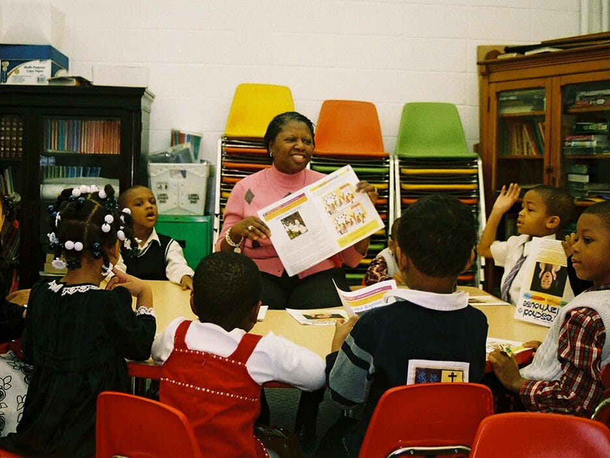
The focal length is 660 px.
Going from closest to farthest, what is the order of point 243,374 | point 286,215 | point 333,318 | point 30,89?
point 243,374
point 333,318
point 286,215
point 30,89

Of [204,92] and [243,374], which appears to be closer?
[243,374]

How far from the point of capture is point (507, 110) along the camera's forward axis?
4.43 metres

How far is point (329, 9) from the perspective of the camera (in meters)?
4.56

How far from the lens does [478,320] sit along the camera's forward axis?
1.59 m

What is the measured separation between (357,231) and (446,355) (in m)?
1.26

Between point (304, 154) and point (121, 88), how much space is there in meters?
1.59

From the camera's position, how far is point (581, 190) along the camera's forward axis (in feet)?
13.7

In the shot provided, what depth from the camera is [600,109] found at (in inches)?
160

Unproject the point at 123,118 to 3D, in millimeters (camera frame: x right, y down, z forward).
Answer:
(-1124, -685, 4061)

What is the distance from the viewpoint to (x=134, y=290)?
189cm

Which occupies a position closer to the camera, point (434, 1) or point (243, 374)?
point (243, 374)

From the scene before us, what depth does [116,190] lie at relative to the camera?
13.9 ft

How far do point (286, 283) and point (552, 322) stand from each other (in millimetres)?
1183

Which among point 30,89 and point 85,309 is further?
point 30,89

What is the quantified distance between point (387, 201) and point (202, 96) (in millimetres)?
1449

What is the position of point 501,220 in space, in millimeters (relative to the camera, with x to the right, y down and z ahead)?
(1308, -59, 4478)

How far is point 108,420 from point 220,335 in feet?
1.06

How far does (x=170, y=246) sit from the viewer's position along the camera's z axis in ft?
10.0

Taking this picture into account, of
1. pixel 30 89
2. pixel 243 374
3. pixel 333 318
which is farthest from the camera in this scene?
pixel 30 89

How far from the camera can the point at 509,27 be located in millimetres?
4718

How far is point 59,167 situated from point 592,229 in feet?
11.0

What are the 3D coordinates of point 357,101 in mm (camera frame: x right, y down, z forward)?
(346, -848, 4425)
